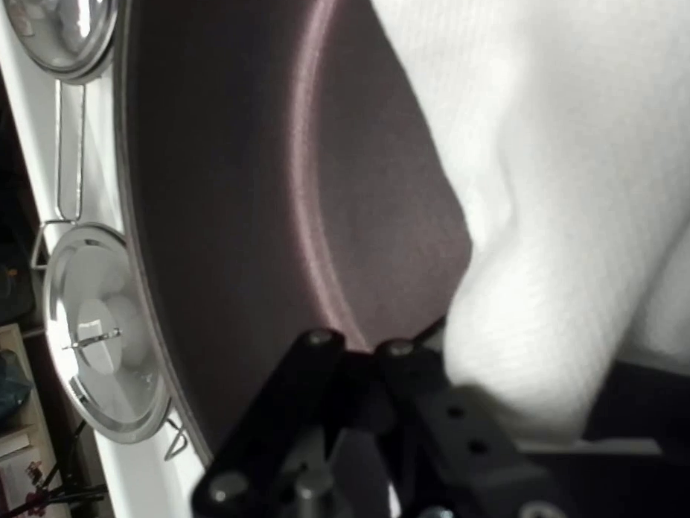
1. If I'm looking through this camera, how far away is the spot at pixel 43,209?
about 31.7 cm
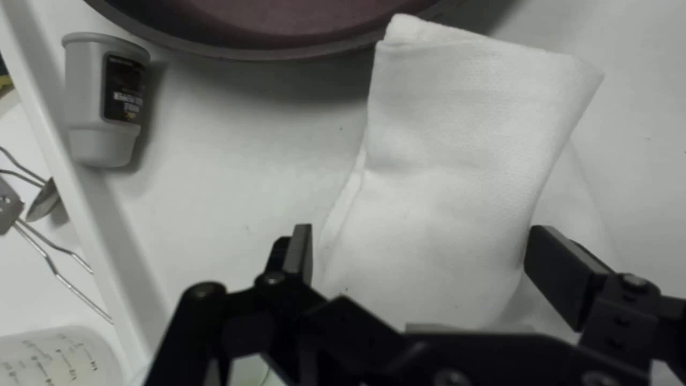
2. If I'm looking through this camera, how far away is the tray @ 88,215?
about 23.2 cm
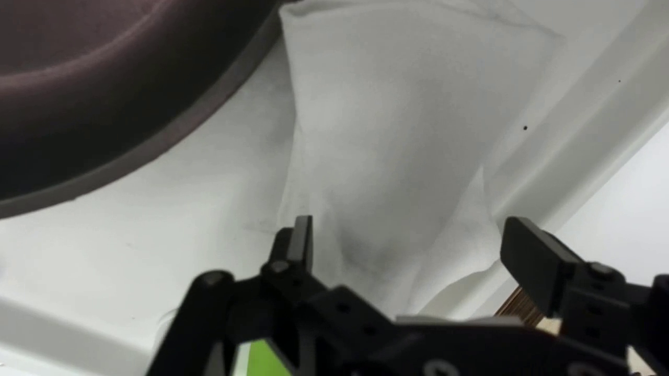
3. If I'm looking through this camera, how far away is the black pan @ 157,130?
about 13.0 cm
